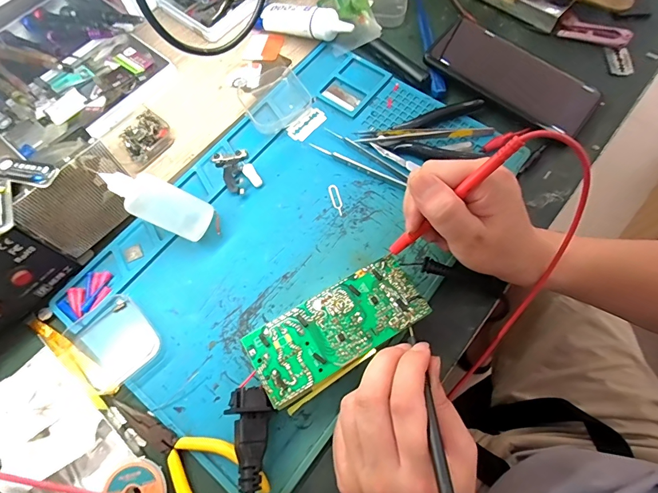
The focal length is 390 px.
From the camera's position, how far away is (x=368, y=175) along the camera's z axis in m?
0.363

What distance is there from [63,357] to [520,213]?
1.186ft

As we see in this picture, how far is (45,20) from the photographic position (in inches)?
17.55

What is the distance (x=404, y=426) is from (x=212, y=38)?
1.468 ft

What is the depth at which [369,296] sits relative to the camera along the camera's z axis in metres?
0.297

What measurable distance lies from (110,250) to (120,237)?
0.014m

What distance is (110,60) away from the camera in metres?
0.435

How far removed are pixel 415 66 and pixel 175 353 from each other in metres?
0.356

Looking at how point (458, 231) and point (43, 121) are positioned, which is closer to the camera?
point (458, 231)

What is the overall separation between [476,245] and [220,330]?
8.18 inches

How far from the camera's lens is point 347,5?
0.433 metres

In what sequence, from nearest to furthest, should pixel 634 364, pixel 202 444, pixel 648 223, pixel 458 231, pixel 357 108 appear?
pixel 458 231 < pixel 202 444 < pixel 357 108 < pixel 634 364 < pixel 648 223

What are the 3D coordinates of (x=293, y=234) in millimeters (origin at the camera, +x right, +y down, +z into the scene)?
(-32, -10, 346)

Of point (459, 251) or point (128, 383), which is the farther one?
point (128, 383)

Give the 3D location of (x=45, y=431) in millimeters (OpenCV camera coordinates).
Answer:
(-211, 138, 288)

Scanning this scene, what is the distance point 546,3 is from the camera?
0.414 m

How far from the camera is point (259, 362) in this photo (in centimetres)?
28.1

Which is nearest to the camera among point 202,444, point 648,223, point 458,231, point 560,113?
point 458,231

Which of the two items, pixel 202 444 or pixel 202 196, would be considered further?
pixel 202 196

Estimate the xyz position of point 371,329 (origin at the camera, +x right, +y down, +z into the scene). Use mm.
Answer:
(31, 62, 287)

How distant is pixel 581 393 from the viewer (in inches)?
19.24

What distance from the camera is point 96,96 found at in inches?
16.31

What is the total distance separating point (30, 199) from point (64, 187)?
2.4cm
